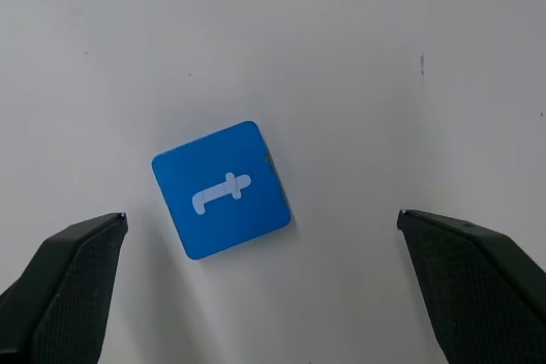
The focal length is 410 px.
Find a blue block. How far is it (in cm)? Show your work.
Location: (220, 186)
Opposite edges: (169, 210), (275, 169)
Span in pixels = √((275 - 169)² + (210 - 169)²) = 114 px
Real span ≈ 3.2 cm
Distance = focal length · real span / span in pixels = 410 · 3.2 / 114 = 11.5 cm
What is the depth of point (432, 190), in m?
0.134
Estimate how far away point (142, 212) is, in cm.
13.8
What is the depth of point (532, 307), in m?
0.061
